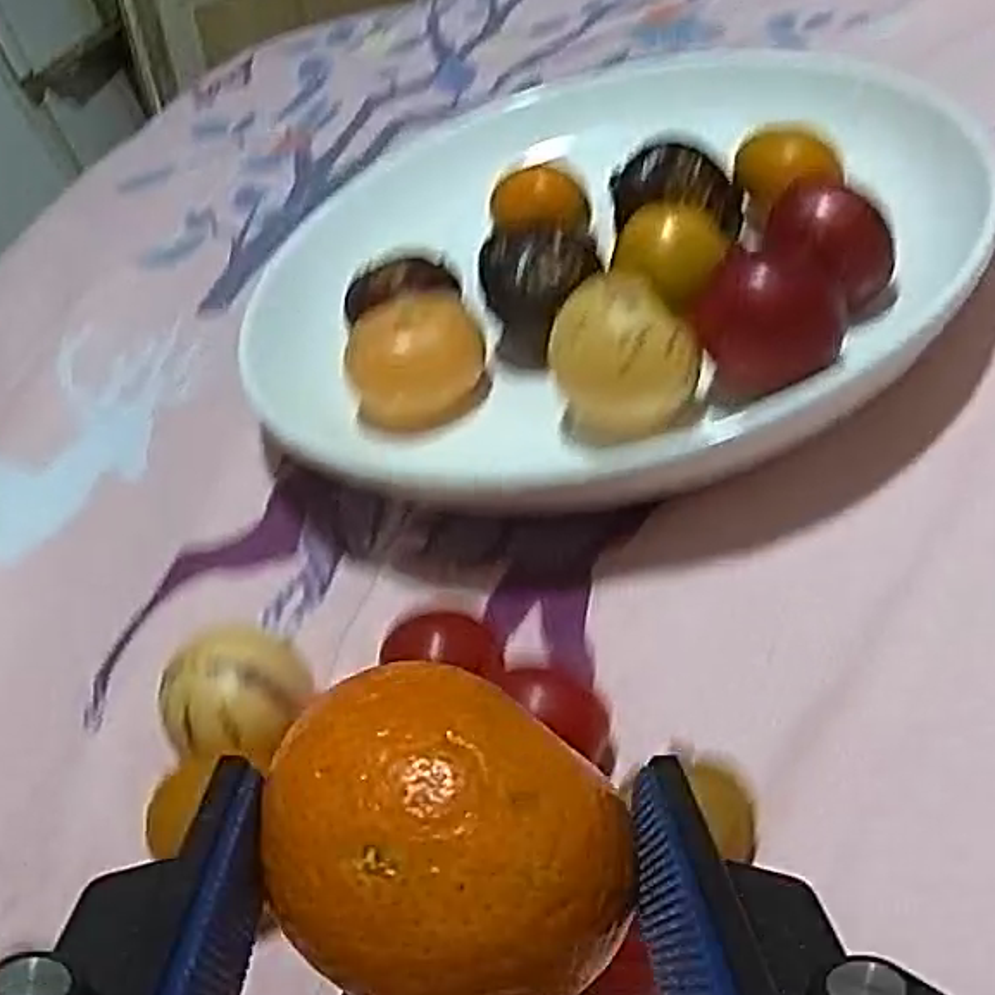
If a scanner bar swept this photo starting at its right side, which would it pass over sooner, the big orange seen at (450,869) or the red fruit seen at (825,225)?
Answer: the red fruit
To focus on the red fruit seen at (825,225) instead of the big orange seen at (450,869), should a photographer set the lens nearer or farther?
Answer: farther
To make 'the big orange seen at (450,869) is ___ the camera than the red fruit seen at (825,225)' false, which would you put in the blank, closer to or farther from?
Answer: farther from
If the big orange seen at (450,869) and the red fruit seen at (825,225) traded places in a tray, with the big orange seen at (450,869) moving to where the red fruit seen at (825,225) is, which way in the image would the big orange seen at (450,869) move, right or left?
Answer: right
